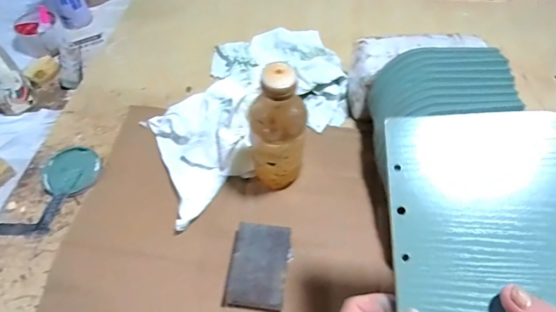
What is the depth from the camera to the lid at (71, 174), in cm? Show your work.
Edges: (41, 171), (99, 171)
Real size across the view ~ 8.8 cm
Apparent size = 99 - 41 = 58 px
Focal length ~ 380 px
Depth = focal length * real size / apparent size = 380 * 8.8 / 58 = 57.7 cm
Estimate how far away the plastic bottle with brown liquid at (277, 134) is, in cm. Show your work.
Edges: (277, 62), (277, 190)
Real size across the view ~ 16.3 cm
Apparent size = 190 - 62 = 128 px
Depth = focal length * real size / apparent size = 380 * 16.3 / 128 = 48.4 cm
